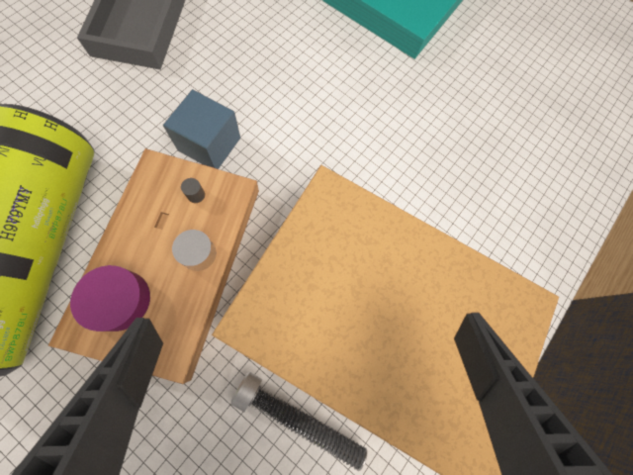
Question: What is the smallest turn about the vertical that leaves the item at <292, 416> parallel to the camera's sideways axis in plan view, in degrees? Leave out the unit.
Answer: 29

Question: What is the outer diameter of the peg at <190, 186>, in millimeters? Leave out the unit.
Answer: 11

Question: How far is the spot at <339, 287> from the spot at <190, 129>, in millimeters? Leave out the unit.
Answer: 130

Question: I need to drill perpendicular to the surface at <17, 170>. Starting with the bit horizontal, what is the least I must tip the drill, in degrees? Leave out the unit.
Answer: 58

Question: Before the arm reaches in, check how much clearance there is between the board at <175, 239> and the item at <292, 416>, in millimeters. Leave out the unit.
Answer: 26

